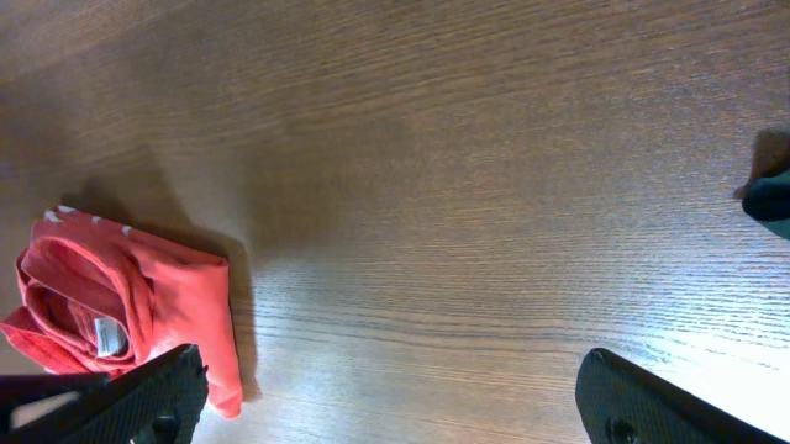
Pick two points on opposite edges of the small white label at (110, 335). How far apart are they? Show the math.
Physical size ≈ 3.3 cm
Endpoints: (108, 317), (113, 354)
Size in the image = sqrt((113 - 108)^2 + (354 - 317)^2) = 37 px
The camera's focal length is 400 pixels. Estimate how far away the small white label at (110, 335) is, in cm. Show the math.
Depth = focal length * physical size / size in the image = 400 * 3.3 / 37 = 35.7 cm
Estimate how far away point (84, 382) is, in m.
0.297
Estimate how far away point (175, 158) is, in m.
0.341
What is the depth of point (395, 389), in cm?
32.7
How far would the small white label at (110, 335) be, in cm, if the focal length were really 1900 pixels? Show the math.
Depth = focal length * physical size / size in the image = 1900 * 3.3 / 37 = 169.5 cm
